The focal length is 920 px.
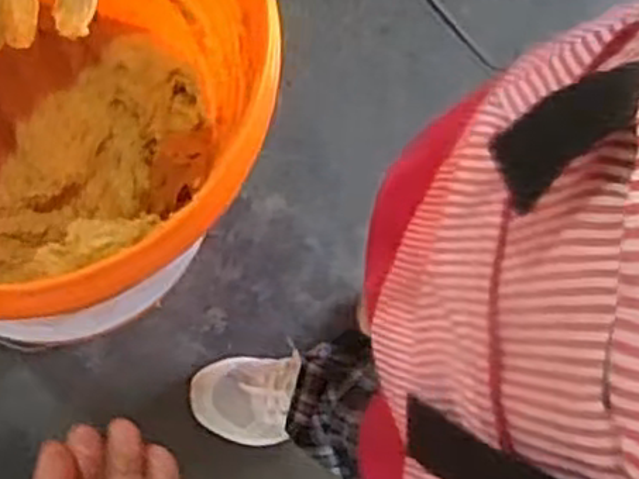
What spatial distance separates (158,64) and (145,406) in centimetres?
56.2

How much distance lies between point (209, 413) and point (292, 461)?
4.78 inches

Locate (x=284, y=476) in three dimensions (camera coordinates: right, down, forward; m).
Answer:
(-0.049, 0.288, 1.171)

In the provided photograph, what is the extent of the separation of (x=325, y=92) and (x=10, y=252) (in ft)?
2.087

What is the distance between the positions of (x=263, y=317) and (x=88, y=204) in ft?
1.597

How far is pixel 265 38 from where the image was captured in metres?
0.513

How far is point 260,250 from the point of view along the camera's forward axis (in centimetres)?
121.0

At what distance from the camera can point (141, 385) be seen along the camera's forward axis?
1.150 metres

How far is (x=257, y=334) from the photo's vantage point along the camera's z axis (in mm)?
1192

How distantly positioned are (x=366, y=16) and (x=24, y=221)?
2.268 feet

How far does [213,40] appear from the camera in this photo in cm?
64.7

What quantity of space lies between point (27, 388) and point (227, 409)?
0.249 meters

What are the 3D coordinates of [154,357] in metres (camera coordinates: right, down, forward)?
(-0.208, 0.149, 1.158)

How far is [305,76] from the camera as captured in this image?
4.170ft

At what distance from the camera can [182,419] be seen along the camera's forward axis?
1151mm

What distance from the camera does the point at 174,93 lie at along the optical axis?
71.6cm

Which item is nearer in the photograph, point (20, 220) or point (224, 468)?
point (20, 220)

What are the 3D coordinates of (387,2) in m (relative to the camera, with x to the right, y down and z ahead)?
(0.090, -0.326, 1.285)

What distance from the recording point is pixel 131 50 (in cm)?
72.9
